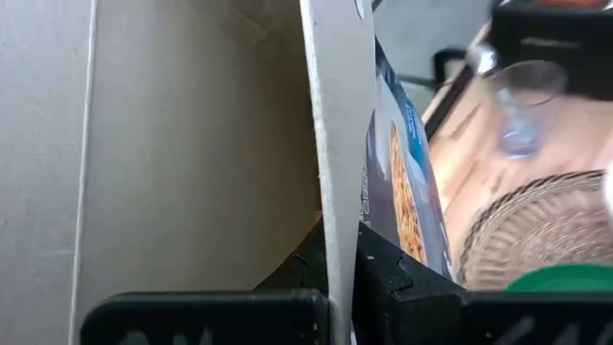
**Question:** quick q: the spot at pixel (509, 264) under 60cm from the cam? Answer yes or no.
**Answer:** yes

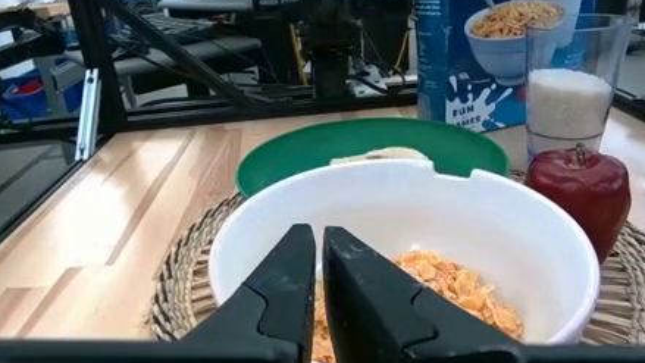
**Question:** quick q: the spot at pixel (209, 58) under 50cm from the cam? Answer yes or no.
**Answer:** no

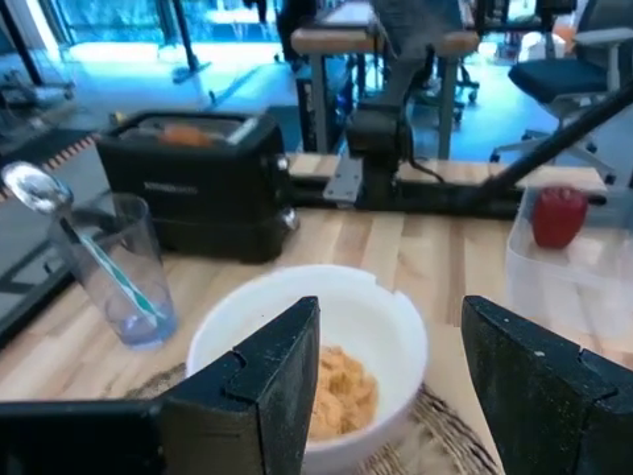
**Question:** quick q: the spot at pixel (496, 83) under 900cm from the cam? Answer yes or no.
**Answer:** yes

